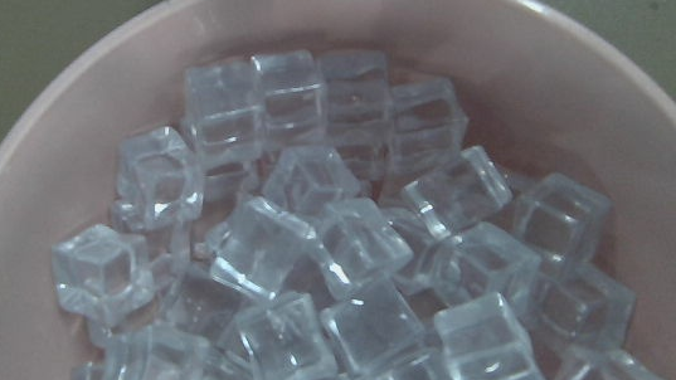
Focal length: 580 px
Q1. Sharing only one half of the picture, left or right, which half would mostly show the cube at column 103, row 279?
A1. left

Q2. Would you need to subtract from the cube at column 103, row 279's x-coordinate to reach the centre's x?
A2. no

